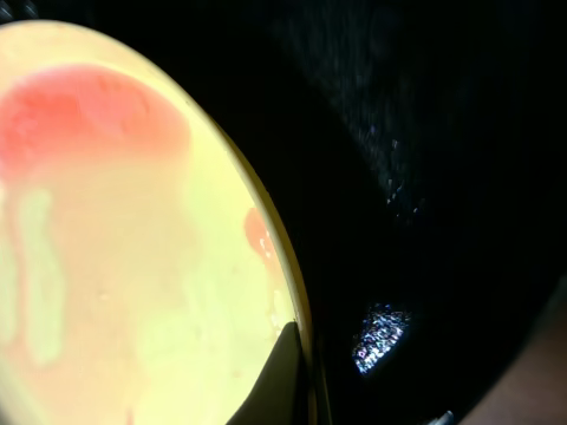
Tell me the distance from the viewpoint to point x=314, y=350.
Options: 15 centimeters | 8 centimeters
8 centimeters
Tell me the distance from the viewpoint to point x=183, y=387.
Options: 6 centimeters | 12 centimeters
12 centimeters
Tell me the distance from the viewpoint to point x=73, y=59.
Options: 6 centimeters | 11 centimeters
11 centimeters
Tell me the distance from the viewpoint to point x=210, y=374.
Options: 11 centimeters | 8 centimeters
11 centimeters
